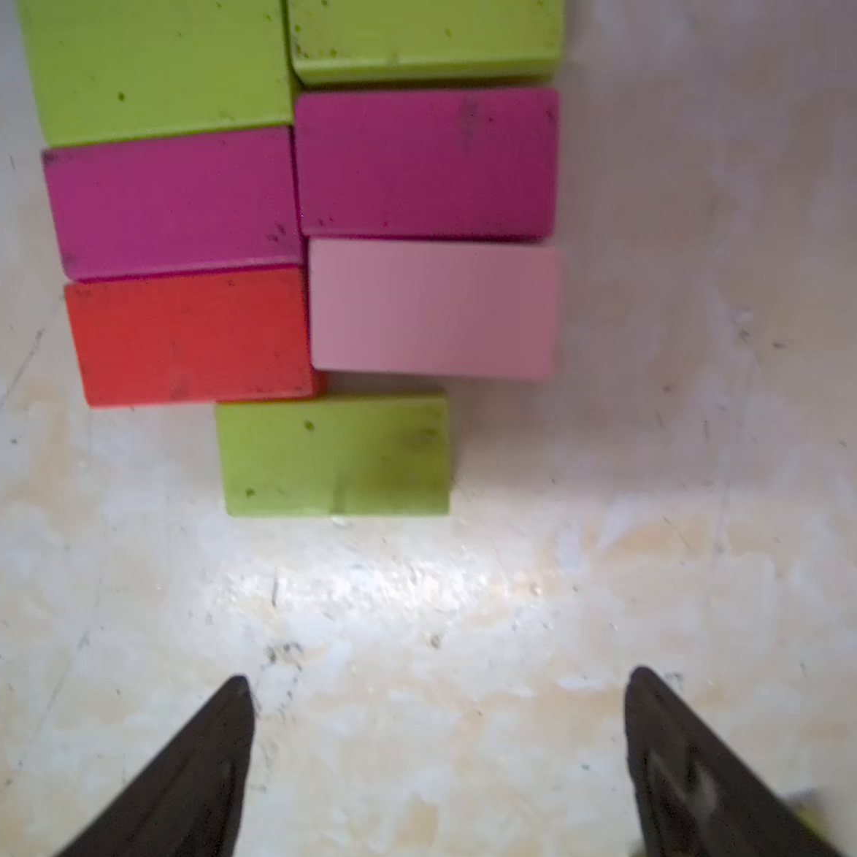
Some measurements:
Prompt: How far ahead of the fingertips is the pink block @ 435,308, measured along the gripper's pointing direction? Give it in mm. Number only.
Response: 60

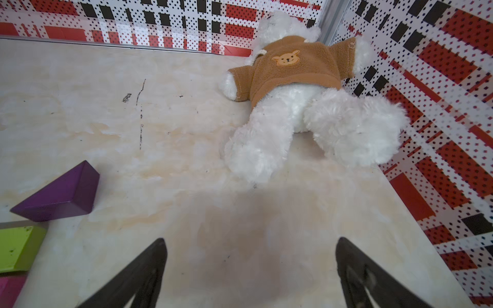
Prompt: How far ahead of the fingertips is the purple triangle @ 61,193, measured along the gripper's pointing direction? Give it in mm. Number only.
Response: 54

